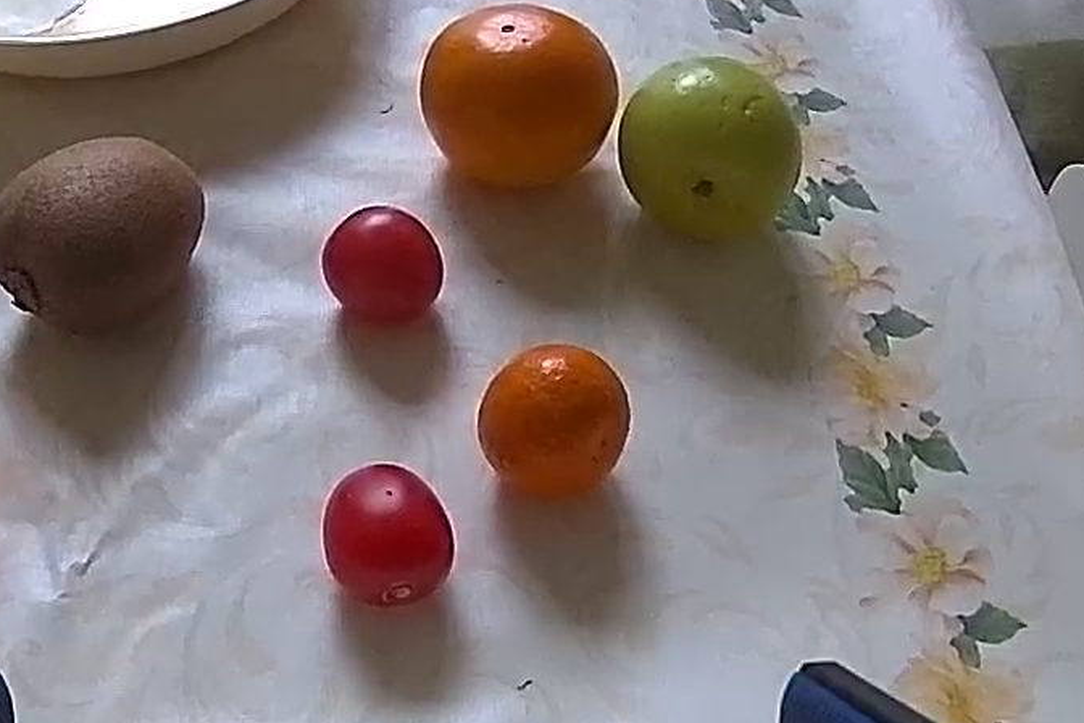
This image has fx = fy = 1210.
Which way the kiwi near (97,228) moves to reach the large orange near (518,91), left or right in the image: right.
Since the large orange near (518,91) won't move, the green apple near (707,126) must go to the left in the image to meet it.
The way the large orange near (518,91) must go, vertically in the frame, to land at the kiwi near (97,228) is down.
